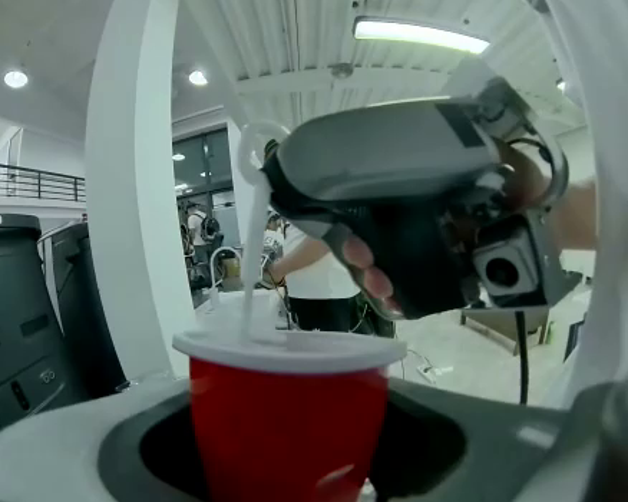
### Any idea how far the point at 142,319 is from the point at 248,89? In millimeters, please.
It comes to 2463 mm.

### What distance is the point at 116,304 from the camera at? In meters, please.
Somewhere near 0.500 m.

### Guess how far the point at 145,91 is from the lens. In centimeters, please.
Roughly 49.5 cm.

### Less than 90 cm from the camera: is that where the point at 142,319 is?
yes

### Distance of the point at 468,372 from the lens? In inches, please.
The camera is 56.5 in from the point at 468,372.

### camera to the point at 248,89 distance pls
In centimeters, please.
It's roughly 200.2 cm from the lens.

